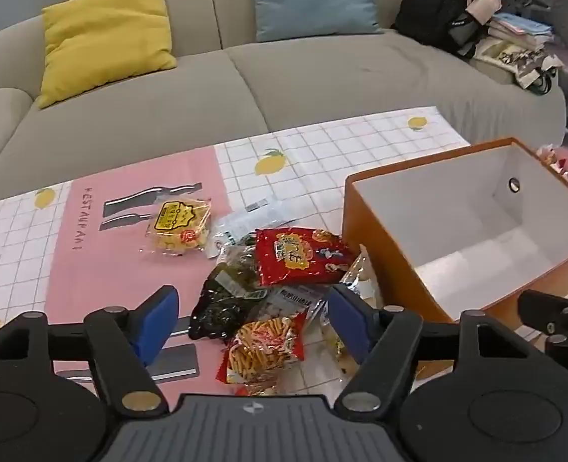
Compared with point x=54, y=51, is point x=322, y=362 closer to the camera? (Y/N)
Y.
In this photo, does point x=368, y=130 lie less than 1000 mm from the point the shot was taken from? (Y/N)
Y.
How far does point x=368, y=130 sit from point x=108, y=184, in millimetres? Digits only.
506
How much distance lies between point x=125, y=74 and point x=322, y=362, point to point, in millimetres? Digits only.
954
Depth to point x=285, y=92, please. Report lengths in millimetres. Digits only.
851
